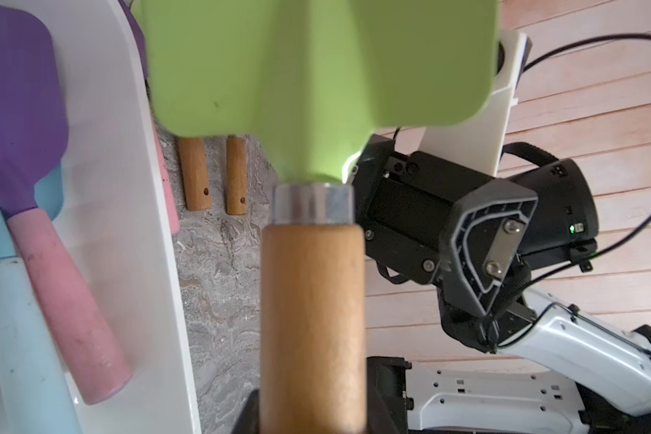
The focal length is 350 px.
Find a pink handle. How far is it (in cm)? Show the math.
Position in the image: (82, 335)
Edges: (23, 212), (112, 395)
Apparent size = sqrt((112 - 23)**2 + (395 - 212)**2) = 203 px
Actual size ~ 9.8 cm
Depth = focal length * actual size / apparent size = 350 * 9.8 / 203 = 16.9 cm
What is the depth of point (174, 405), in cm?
19.8
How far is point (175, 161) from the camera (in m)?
0.324
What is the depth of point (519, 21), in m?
0.661
